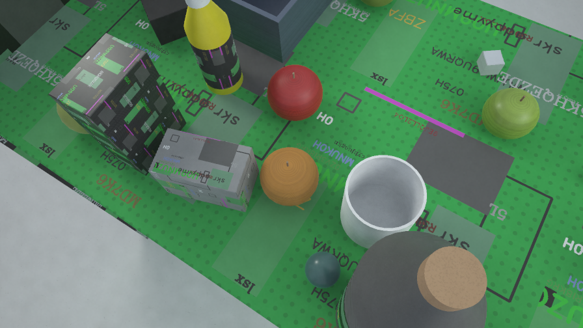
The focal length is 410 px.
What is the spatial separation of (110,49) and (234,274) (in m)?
0.302

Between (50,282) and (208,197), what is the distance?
112.3 centimetres

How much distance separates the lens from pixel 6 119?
62.7 centimetres

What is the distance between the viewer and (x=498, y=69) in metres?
0.605

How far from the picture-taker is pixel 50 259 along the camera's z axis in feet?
4.533

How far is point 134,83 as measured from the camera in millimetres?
468

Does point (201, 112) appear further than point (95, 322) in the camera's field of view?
No

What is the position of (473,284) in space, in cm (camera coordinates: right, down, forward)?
(8.9, 5.9, 20.1)

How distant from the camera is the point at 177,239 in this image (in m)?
0.537

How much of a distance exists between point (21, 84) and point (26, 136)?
0.323 ft

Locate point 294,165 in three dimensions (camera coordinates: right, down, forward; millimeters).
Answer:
(4, 2, 496)

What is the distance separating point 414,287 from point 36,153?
23.02 inches

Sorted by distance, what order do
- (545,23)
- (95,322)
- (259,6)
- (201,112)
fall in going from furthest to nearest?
(545,23) → (95,322) → (259,6) → (201,112)

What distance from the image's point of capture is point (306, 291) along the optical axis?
50.3cm

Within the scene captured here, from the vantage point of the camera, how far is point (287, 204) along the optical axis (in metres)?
0.512

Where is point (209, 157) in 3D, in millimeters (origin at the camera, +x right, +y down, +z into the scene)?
(-100, -8, 499)

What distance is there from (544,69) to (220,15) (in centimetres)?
47.9

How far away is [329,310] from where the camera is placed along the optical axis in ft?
1.614

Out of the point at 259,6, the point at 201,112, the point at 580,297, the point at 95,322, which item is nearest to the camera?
the point at 580,297

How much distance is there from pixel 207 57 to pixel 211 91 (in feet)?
0.293

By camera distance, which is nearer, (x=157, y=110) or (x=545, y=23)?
(x=157, y=110)

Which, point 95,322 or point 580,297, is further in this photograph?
point 95,322

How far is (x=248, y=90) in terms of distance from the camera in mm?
627
